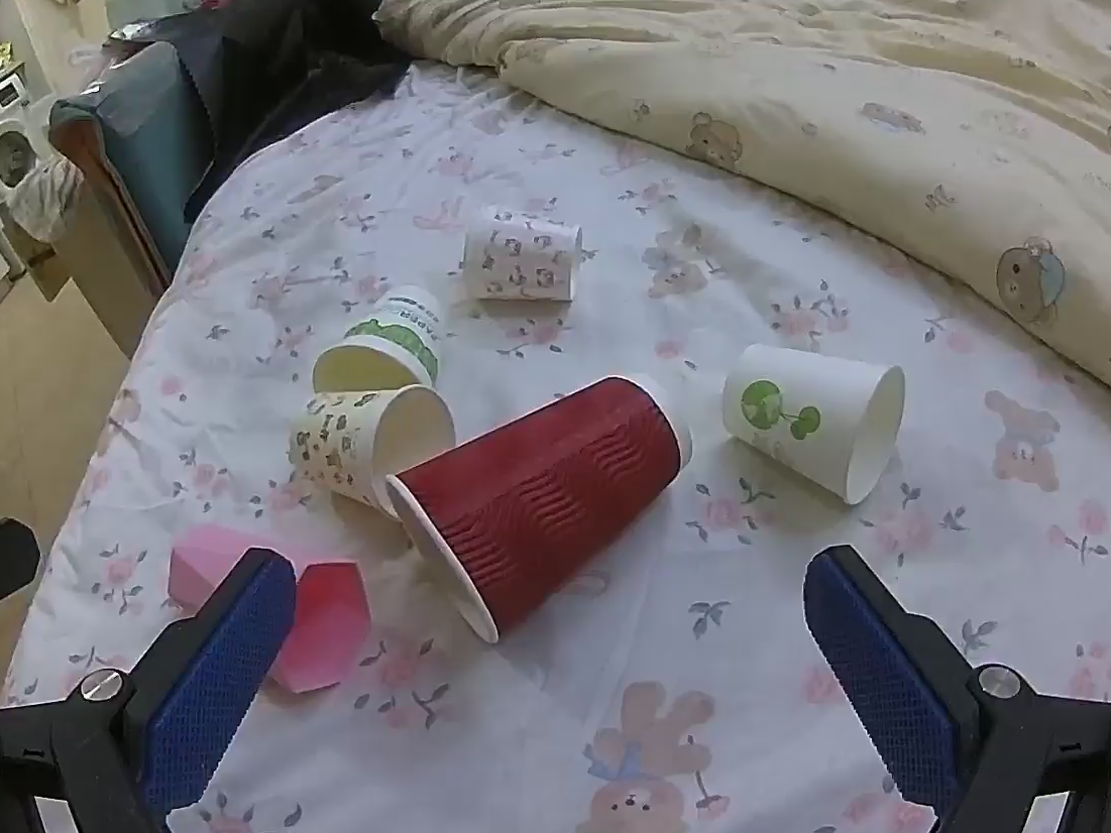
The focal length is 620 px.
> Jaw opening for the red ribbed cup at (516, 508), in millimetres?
roughly 69 millimetres
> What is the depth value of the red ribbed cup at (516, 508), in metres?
The depth is 0.243 metres.
